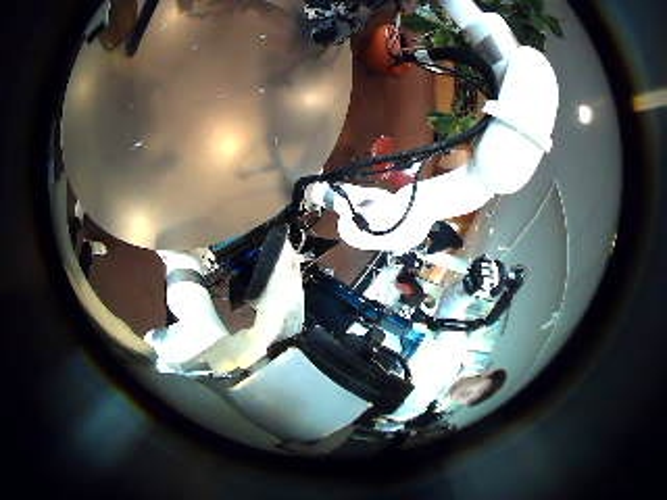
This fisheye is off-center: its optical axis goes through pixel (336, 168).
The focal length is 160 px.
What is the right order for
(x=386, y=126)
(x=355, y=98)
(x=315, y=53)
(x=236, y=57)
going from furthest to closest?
(x=386, y=126) → (x=355, y=98) → (x=315, y=53) → (x=236, y=57)

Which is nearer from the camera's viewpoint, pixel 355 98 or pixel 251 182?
pixel 251 182

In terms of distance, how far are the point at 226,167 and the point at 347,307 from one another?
76.6 centimetres

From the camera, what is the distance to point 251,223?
352mm

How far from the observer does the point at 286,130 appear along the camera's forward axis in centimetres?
38.7

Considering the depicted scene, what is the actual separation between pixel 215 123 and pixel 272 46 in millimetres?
227

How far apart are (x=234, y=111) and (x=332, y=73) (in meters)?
0.324

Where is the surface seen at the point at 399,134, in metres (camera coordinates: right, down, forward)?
(1.200, -0.664, 2.852)

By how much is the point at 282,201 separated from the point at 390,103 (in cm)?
252.7

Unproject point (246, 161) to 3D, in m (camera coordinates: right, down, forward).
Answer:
(-0.200, -0.017, 0.325)

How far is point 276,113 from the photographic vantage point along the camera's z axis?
1.170 ft

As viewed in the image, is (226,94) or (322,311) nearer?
(226,94)

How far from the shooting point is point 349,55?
496 millimetres

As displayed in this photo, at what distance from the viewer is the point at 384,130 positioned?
2372 millimetres

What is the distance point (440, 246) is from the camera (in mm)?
2050

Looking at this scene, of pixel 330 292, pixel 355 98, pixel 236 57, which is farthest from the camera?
pixel 355 98

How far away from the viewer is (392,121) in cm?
256.7

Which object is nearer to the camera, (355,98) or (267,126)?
(267,126)

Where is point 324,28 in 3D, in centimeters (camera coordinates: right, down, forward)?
(-2.9, -34.2, 29.8)

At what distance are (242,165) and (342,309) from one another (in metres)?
0.735

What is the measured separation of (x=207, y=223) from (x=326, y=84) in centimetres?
49.0

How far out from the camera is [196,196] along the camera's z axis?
0.251m

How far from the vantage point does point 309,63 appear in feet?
1.281
